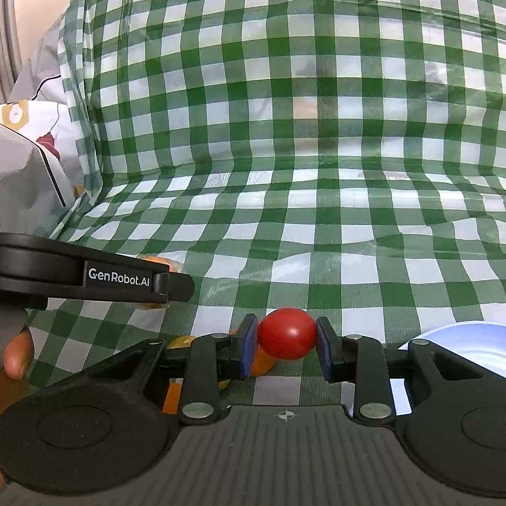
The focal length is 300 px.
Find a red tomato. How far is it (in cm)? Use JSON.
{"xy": [288, 332], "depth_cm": 12.9}
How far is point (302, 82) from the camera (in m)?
0.354
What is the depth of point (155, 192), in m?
0.408
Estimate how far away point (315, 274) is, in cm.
26.3
